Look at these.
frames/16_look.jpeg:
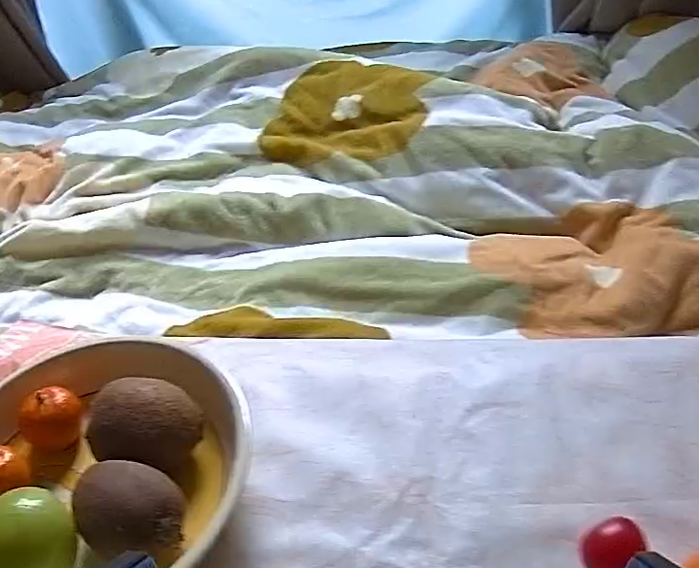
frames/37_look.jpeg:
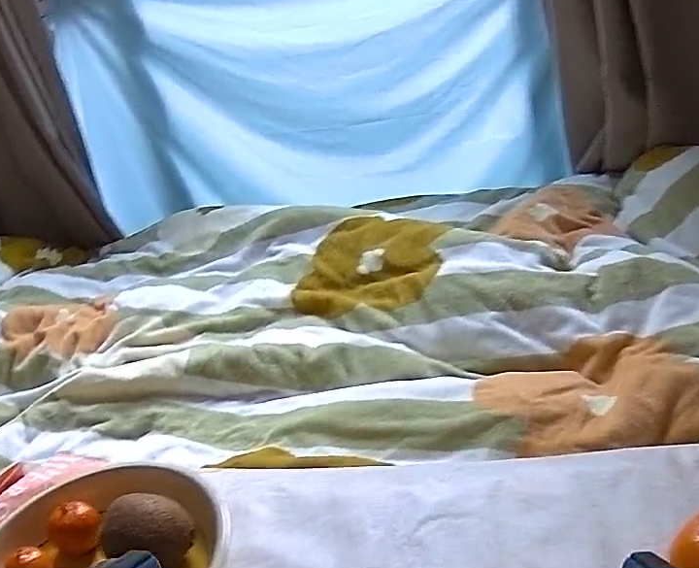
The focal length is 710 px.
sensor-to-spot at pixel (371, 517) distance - 43.8 cm.
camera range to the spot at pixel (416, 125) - 161.6 cm.
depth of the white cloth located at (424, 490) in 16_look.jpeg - 34.6 cm.
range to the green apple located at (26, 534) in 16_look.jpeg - 29.4 cm.
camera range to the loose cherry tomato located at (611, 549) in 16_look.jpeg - 28.0 cm.
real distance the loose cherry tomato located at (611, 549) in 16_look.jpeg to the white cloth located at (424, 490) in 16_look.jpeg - 10.0 cm.
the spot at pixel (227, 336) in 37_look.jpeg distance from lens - 110.6 cm.
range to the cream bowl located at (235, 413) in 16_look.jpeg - 36.0 cm.
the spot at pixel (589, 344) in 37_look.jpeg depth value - 85.4 cm.
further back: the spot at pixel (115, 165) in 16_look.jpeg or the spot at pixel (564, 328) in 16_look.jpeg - The spot at pixel (115, 165) in 16_look.jpeg.
